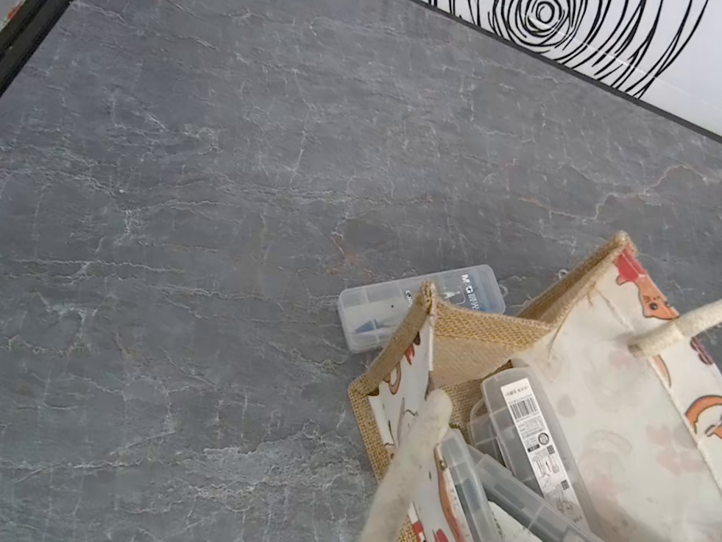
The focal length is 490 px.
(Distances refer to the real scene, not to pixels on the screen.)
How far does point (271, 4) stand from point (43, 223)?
0.263 metres

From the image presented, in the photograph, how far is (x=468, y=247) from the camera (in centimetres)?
40.9

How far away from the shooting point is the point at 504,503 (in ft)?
0.857

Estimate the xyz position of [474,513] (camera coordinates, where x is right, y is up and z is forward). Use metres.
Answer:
(0.065, -0.130, 0.262)

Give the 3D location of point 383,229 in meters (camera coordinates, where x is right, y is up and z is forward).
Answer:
(0.020, 0.029, 0.402)

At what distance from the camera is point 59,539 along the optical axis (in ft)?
0.917

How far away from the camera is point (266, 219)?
388 mm

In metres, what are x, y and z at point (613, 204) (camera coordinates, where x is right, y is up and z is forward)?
(0.243, 0.059, 0.456)

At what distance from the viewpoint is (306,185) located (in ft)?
1.339

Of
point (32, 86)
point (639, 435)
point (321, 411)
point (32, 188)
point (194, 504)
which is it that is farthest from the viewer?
point (32, 86)

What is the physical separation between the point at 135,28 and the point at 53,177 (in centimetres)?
14.2

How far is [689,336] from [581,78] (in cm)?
40.1

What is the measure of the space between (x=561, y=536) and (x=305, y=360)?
0.635ft

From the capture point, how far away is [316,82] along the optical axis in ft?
1.498

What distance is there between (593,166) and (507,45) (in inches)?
5.93

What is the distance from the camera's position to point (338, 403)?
1.098ft

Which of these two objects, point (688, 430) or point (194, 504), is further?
point (194, 504)

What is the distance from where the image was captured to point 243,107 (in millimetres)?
431

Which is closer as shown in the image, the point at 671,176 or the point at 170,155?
the point at 170,155

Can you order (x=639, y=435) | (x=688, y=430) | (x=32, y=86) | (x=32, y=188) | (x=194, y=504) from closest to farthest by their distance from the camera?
(x=688, y=430) < (x=639, y=435) < (x=194, y=504) < (x=32, y=188) < (x=32, y=86)

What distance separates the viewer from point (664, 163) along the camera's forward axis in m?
0.495

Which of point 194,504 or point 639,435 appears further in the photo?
point 194,504

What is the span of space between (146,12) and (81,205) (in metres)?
0.176
